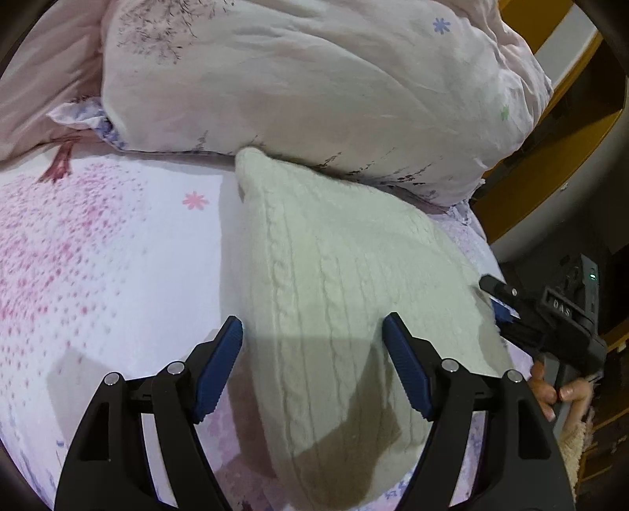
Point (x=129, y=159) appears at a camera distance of 6 inches.
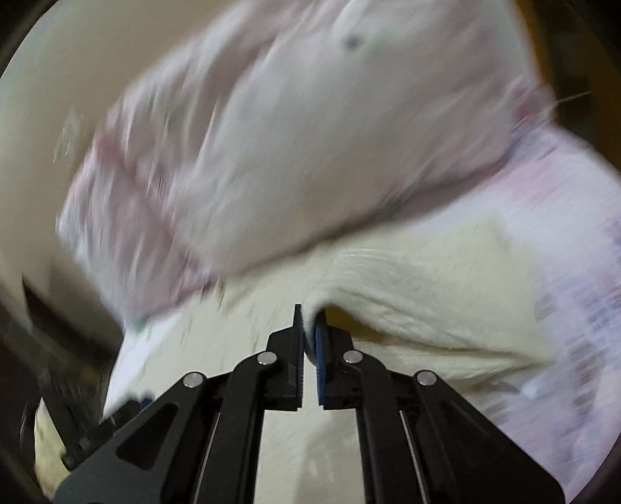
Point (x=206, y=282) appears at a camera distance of 17 inches.
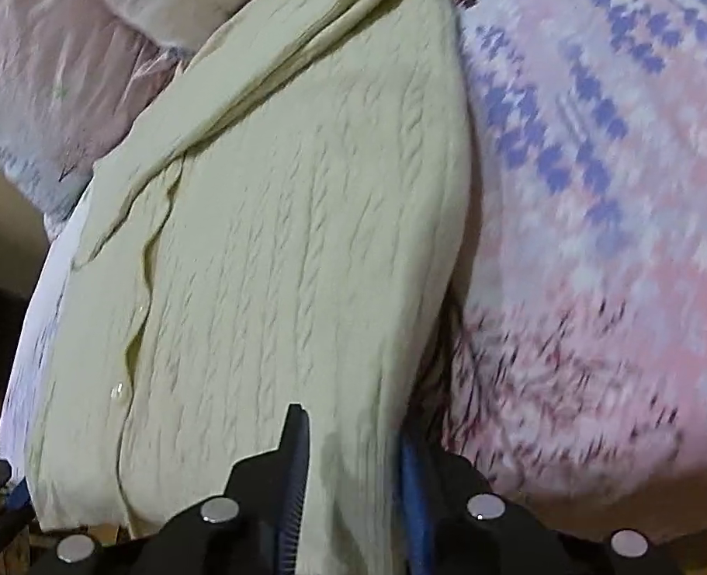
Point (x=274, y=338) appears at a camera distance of 7 inches.
